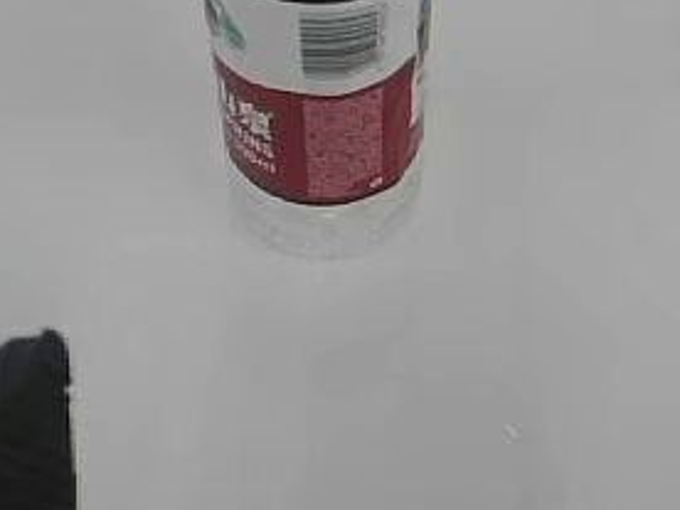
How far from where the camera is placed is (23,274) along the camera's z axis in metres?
0.378

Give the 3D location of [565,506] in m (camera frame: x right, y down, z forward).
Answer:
(0.062, 0.068, 0.337)

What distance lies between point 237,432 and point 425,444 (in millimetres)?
53

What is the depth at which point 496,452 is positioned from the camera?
0.346 meters

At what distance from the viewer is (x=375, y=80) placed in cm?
31.6

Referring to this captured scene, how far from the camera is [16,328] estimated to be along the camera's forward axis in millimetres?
368

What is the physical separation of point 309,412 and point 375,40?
0.369 ft

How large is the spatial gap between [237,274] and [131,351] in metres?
0.039

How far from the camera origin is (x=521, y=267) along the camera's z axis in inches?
14.84

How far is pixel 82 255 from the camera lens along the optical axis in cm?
38.1

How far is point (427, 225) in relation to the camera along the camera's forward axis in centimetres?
38.6

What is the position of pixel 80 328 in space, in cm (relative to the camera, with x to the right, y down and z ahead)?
(-7.7, 2.1, 36.7)

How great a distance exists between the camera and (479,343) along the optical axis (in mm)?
363

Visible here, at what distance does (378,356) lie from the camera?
362 millimetres

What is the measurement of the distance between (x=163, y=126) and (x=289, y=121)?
91 mm

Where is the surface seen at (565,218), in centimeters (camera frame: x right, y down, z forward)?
(7.2, -1.2, 38.7)

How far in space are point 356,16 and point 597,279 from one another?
130 mm

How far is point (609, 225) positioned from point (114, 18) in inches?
7.50
